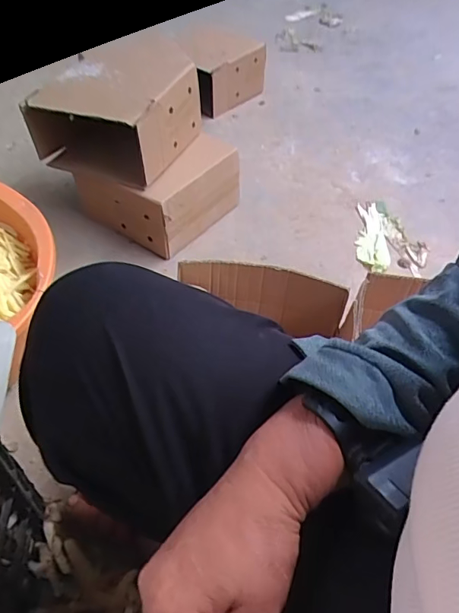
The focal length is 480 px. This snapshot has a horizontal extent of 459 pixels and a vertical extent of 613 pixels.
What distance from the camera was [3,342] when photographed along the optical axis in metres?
0.560

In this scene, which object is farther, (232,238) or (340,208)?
(340,208)

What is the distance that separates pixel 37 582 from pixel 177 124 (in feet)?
2.749

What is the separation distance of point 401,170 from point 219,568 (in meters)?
1.302

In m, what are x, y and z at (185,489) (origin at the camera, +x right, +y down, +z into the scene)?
(-0.029, 0.121, 0.314)

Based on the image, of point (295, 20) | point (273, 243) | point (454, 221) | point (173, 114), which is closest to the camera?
point (173, 114)

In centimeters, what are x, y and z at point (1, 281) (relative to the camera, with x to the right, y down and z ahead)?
(-37.4, -4.0, 77.9)

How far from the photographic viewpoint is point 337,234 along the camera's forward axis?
3.830ft

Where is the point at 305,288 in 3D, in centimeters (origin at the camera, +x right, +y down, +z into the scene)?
(10.9, -2.6, 68.8)

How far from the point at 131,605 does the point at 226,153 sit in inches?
32.05

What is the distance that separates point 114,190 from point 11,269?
29.2cm

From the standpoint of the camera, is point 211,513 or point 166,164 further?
point 166,164

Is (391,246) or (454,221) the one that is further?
(454,221)

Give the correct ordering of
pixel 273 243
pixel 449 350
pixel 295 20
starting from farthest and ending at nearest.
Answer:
pixel 295 20
pixel 273 243
pixel 449 350

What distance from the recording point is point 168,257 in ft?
3.422

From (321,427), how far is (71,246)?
102.3 cm

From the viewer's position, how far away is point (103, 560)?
2.167ft

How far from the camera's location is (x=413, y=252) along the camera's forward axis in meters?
1.108

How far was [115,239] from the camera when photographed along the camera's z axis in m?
1.110

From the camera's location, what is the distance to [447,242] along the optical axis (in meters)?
1.220

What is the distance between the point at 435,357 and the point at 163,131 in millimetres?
801

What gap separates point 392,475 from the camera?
0.249m

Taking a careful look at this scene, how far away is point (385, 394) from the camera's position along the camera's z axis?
273 mm
